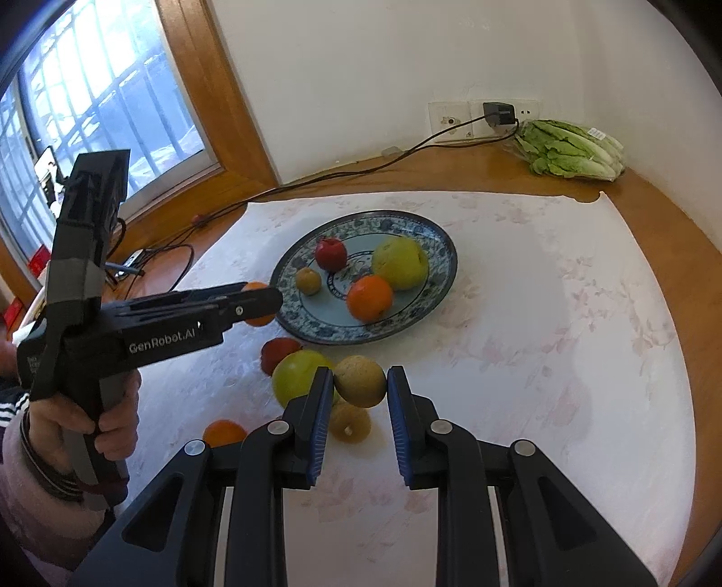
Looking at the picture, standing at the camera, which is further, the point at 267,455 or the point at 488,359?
the point at 488,359

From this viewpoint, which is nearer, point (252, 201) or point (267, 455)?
point (267, 455)

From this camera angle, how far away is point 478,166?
39.0 cm

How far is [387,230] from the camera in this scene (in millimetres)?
295

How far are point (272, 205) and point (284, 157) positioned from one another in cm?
12.7

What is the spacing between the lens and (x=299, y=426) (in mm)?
80

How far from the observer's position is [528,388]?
0.154 m

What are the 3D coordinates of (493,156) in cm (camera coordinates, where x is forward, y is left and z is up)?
(40.6, -24.0, 26.4)

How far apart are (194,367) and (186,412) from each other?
0.049m

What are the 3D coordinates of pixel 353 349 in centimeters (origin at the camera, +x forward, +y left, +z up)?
(21.3, 0.5, -3.5)

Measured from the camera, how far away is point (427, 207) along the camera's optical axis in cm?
32.9

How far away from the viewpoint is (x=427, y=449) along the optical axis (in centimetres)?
7.2

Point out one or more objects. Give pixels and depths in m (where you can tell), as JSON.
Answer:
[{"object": "white flowered cloth", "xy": [542, 343], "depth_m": 0.170}, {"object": "red fruit", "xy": [280, 351]}, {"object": "green apple", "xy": [296, 377], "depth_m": 0.159}, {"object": "brown round fruit", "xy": [360, 380], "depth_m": 0.108}, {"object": "orange", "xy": [224, 432], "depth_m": 0.155}]

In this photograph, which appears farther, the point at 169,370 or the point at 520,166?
the point at 520,166

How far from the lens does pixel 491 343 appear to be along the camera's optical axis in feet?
0.607

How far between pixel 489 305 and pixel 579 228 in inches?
6.70

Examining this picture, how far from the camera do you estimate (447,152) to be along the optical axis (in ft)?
1.477

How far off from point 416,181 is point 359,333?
0.971 ft
